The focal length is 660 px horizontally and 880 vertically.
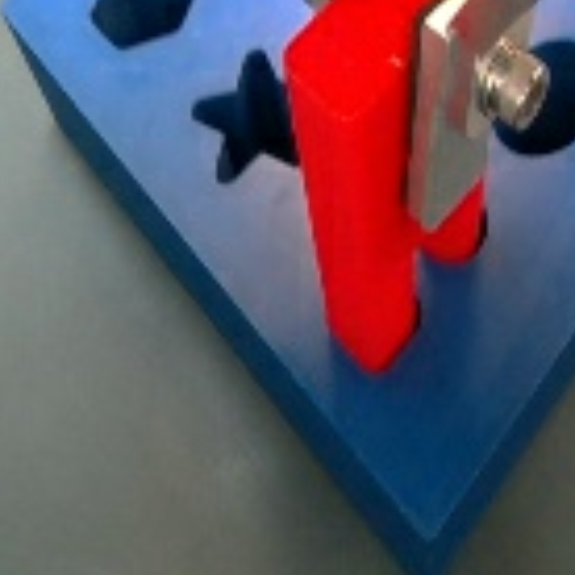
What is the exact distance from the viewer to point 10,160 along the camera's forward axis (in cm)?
30.2

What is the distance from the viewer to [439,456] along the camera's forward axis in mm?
167

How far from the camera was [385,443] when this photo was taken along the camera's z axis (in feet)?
0.562

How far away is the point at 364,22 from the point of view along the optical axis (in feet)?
0.409

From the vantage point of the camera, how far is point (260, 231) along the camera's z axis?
0.203 m

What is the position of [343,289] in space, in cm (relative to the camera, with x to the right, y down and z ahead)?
(1.4, 0.0, 15.9)

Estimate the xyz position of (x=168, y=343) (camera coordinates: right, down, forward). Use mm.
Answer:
(-44, 16, 251)

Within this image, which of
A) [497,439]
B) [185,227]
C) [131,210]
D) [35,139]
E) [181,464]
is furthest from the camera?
[35,139]

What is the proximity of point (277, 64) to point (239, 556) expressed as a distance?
0.126 m

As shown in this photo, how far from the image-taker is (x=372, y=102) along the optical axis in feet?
0.384

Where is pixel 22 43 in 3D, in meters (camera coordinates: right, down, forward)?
(-0.102, -0.071, 0.264)

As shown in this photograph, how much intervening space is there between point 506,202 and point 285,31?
95mm

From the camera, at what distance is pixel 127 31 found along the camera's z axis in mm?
279

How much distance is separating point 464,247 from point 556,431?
6.8cm

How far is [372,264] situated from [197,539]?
110mm

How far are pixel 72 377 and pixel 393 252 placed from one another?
0.491ft

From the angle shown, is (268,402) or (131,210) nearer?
(268,402)

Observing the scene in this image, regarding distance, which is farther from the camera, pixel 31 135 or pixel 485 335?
pixel 31 135

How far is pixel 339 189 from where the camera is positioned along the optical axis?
0.132 m

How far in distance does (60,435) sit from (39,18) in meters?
0.120

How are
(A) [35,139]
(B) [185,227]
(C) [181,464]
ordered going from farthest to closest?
(A) [35,139], (C) [181,464], (B) [185,227]

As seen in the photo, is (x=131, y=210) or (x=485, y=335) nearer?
(x=485, y=335)

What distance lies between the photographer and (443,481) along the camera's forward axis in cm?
16.5
